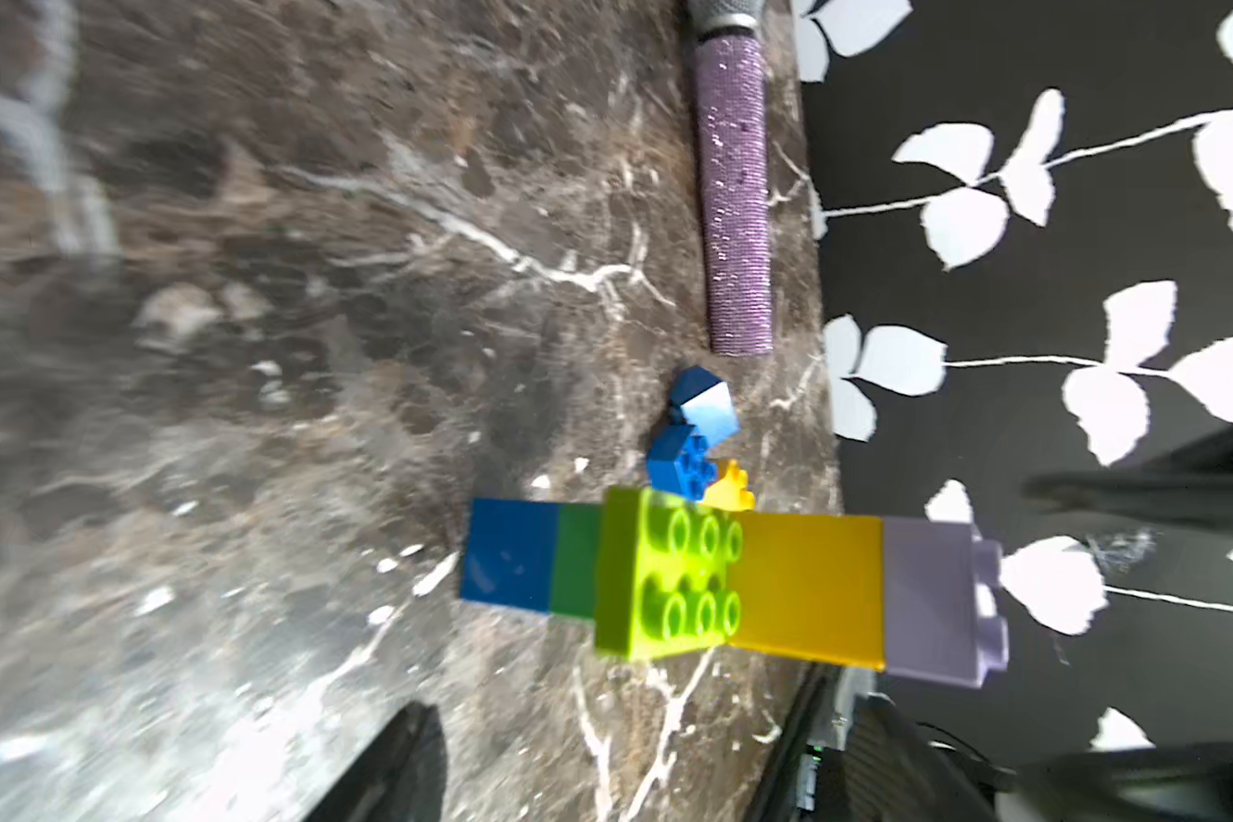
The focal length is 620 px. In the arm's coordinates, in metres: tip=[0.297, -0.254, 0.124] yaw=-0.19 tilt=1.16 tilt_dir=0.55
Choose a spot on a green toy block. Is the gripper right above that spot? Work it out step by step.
Green toy block: pixel (673, 544)
Going straight down, the gripper lands at: (241, 645)
Error right in the image: about 0.034 m
Error up in the image: about 0.023 m
Image right, in the arm's axes = (cos(yaw), sin(yaw)) = (cos(-0.19), sin(-0.19)) = (0.982, -0.189)
Image up, in the arm's axes = (-sin(yaw), cos(yaw)) = (0.189, 0.982)
Move = error right * image right + error up * image up = 0.034 * (0.982, -0.189) + 0.023 * (0.189, 0.982) = (0.038, 0.016) m
Goal = tip + move = (0.297, -0.254) + (0.038, 0.016) = (0.335, -0.238) m
Length of the move = sqrt(0.038^2 + 0.016^2) = 0.041 m
Lined up (within 0.02 m)? 0.041 >= 0.02, so no
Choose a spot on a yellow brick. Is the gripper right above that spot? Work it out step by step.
Yellow brick: pixel (810, 567)
Going straight down, the gripper lands at: (241, 645)
Error right in the image: about 0.068 m
Error up in the image: about 0.016 m
Image right, in the arm's axes = (cos(yaw), sin(yaw)) = (cos(-0.19), sin(-0.19)) = (0.982, -0.189)
Image up, in the arm's axes = (-sin(yaw), cos(yaw)) = (0.189, 0.982)
Move = error right * image right + error up * image up = 0.068 * (0.982, -0.189) + 0.016 * (0.189, 0.982) = (0.070, 0.003) m
Goal = tip + move = (0.297, -0.254) + (0.070, 0.003) = (0.367, -0.251) m
Length of the move = sqrt(0.070^2 + 0.003^2) = 0.070 m
Lined up (within 0.02 m)? 0.070 >= 0.02, so no
